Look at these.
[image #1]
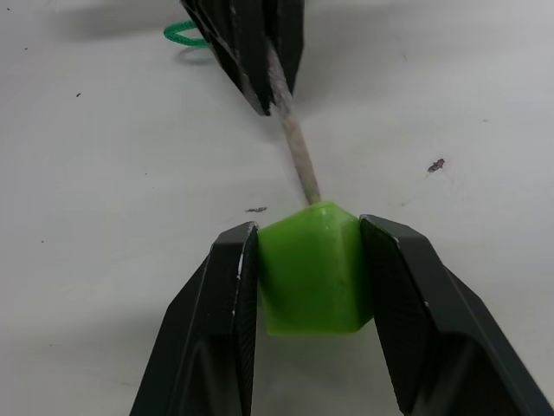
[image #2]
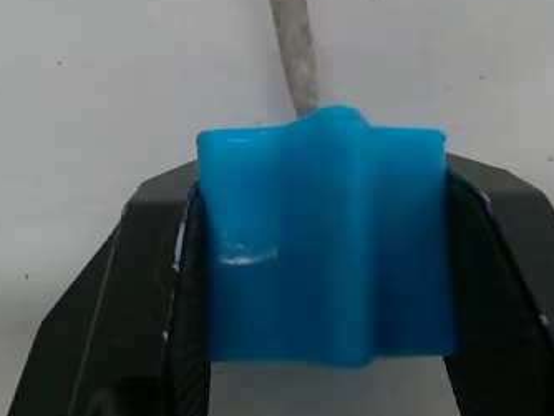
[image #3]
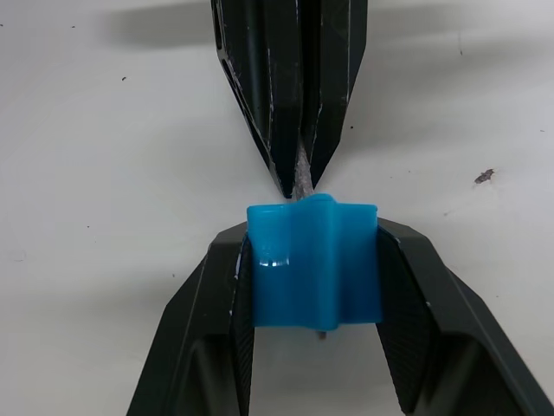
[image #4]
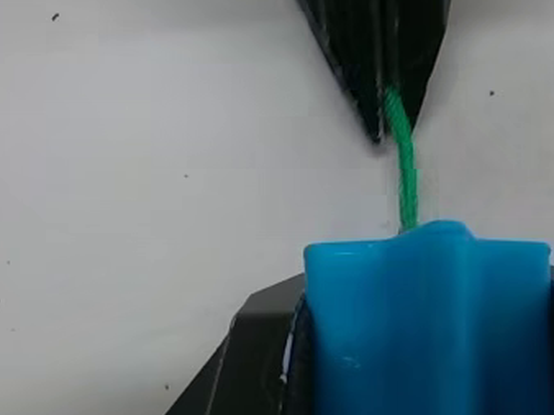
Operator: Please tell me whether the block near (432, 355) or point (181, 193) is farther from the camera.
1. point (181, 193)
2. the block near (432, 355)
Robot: 1
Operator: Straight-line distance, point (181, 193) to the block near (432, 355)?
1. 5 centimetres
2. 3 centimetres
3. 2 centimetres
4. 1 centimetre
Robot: 1
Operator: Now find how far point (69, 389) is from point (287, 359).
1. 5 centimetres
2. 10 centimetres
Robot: 1
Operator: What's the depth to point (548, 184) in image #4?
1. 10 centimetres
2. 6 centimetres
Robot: 1
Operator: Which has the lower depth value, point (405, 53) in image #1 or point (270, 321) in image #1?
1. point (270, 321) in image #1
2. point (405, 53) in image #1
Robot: 1
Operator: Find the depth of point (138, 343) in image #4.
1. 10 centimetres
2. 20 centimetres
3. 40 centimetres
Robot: 1
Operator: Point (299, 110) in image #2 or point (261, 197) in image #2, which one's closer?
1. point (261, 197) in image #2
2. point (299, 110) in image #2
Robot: 1
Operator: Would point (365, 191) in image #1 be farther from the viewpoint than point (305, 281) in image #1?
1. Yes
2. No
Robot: 1
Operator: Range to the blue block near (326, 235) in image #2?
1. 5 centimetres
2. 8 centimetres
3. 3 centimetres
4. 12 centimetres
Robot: 2
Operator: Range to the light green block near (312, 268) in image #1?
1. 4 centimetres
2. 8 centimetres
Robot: 2
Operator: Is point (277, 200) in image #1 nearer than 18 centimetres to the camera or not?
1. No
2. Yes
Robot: 2
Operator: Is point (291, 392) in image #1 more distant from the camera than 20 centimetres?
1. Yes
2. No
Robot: 2
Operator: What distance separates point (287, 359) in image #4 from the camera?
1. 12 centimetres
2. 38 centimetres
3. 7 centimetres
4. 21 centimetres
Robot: 3
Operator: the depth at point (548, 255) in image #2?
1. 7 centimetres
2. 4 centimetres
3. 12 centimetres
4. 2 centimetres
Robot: 1
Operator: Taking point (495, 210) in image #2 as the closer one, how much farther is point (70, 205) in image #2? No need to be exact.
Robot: 3 centimetres
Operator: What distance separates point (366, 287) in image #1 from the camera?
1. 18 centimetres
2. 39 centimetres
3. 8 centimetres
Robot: 3
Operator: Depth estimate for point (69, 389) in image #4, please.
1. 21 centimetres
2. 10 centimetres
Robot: 2
